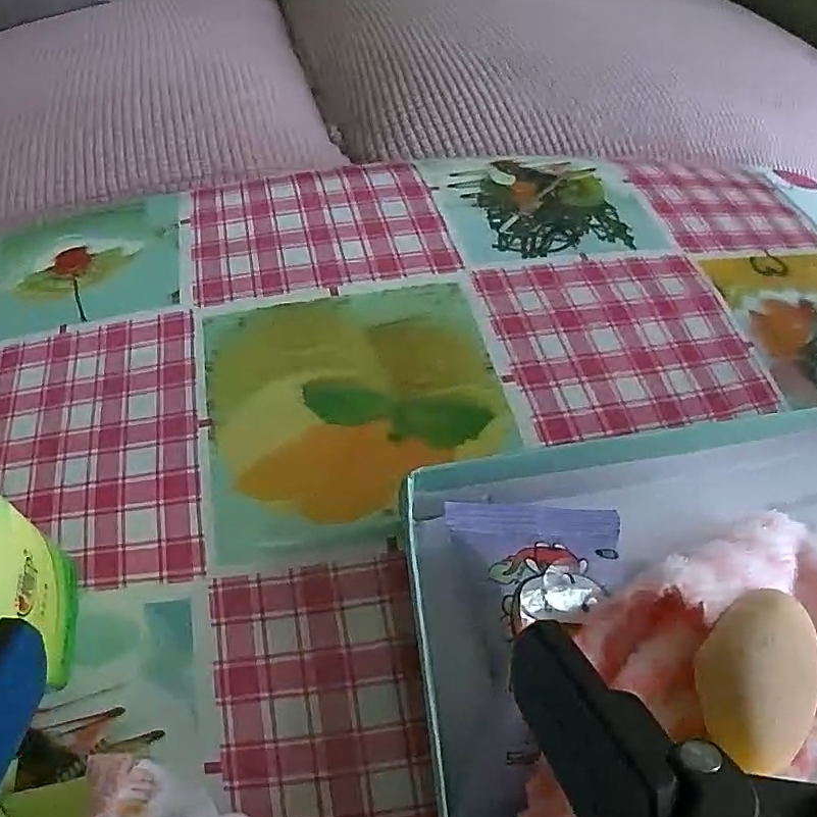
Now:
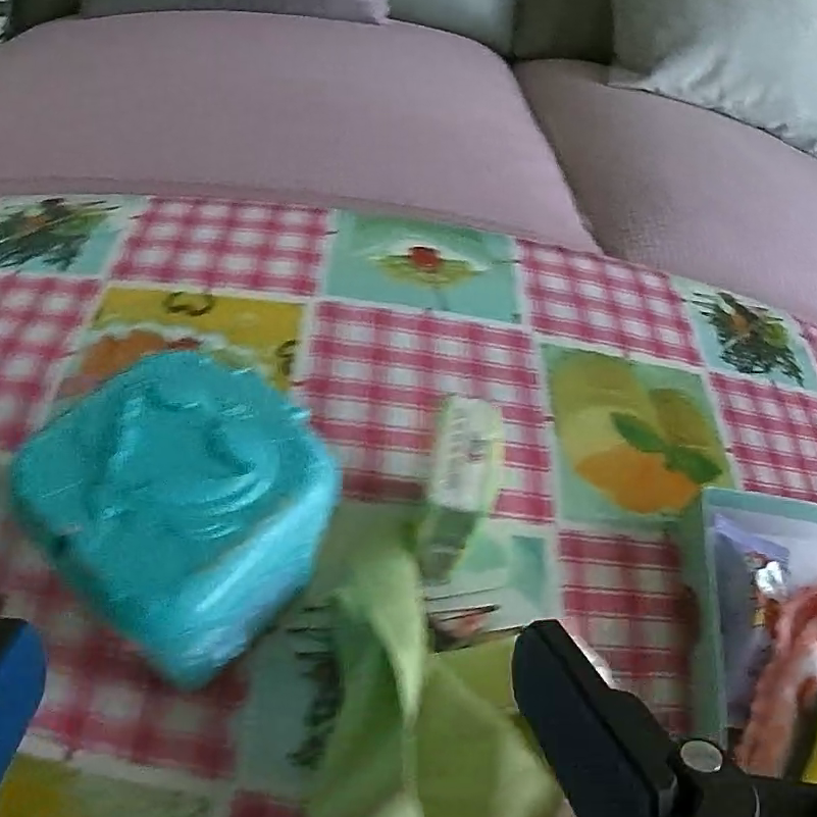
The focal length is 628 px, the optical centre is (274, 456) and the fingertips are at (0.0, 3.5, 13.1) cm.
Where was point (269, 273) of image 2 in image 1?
out of view
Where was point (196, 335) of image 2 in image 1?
out of view
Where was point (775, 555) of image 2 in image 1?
[579, 536]
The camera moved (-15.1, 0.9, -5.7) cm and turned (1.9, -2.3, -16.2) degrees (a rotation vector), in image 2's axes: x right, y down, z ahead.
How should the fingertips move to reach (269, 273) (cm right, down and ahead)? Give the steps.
Match in image 1: out of view, so can't triangulate
Depth ≈ 34.7 cm
Right of the camera ≈ -0.3 cm
Down from the camera ≈ -10.4 cm
Offset = (right, down, depth) − fingertips = (-0.3, -10.4, 34.7) − (0.0, 3.5, 13.1) = (-0.3, -13.9, 21.6) cm
Would closing now pinch that exact spot? no
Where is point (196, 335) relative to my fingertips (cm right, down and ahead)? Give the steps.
Match in image 1: out of view, so can't triangulate
Depth ≈ 32.1 cm
Right of the camera ≈ -4.1 cm
Down from the camera ≈ -6.3 cm
Offset = (right, down, depth) − fingertips = (-4.1, -6.3, 32.1) − (0.0, 3.5, 13.1) = (-4.1, -9.8, 19.0) cm
Would closing now pinch that exact spot? no
